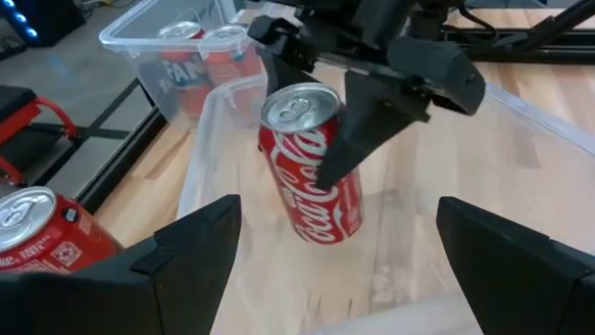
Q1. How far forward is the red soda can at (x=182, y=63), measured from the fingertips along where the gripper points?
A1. 29.5cm ahead.

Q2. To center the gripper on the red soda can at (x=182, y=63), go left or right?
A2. Left, I think.

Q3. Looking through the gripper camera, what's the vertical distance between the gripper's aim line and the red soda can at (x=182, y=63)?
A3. Estimate: 2.4cm up.

